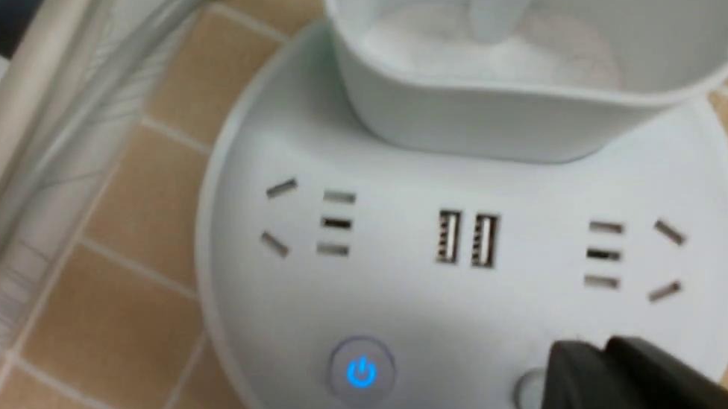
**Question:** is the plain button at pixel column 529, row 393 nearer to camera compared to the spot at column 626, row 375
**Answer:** no

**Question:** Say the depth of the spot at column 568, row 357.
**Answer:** About 101 mm.

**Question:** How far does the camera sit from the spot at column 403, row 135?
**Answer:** It's 146 mm away.

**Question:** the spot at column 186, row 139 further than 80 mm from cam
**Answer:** yes

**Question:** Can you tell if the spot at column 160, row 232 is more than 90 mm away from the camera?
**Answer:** yes

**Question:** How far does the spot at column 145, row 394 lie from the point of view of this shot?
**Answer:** That's 184 mm.

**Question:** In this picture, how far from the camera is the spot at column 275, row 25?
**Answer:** I'd say 189 mm.

